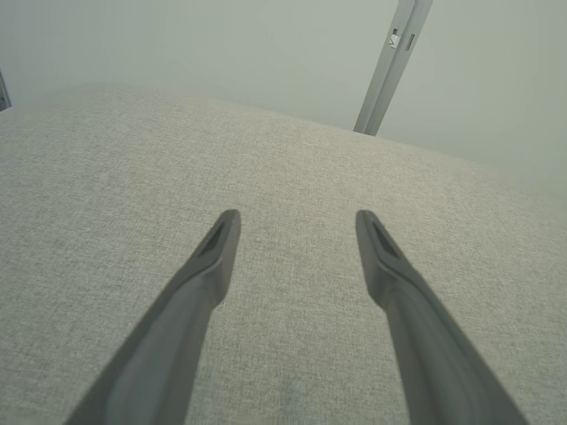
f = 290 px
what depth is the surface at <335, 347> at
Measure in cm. I'd estimate 17.7 cm.
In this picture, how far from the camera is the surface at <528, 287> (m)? Maybe 0.240 m.
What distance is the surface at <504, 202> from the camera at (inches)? About 13.8 in.
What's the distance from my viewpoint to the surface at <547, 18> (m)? That's 0.574 m.
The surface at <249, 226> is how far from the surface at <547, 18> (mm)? About 832 mm apart.
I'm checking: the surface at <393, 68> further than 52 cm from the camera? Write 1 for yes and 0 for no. 1
